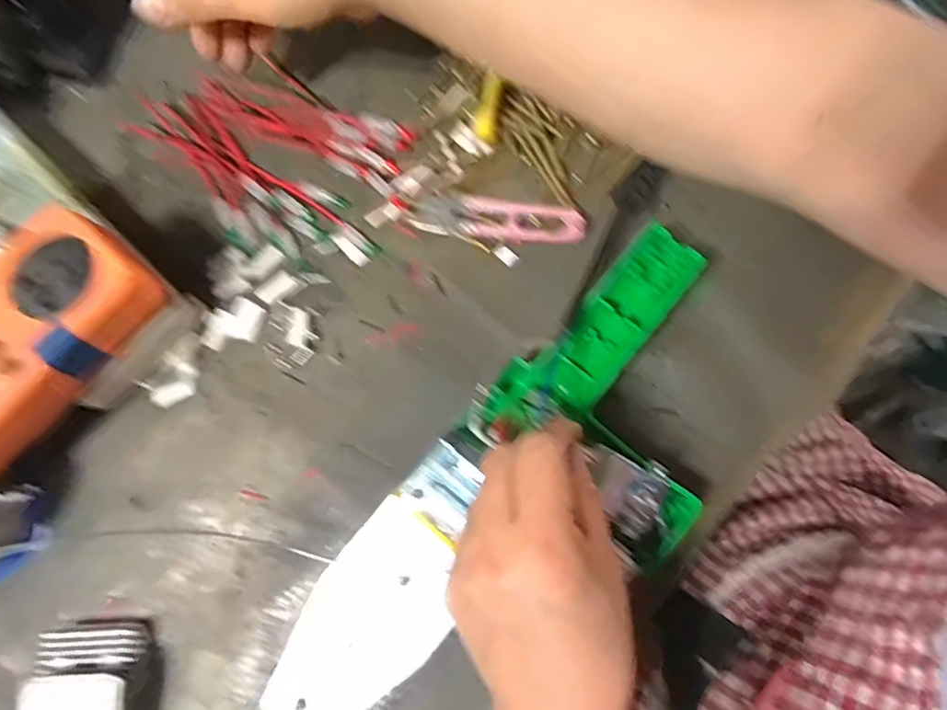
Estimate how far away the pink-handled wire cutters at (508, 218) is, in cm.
34.5
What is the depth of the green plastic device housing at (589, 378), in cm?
30.3
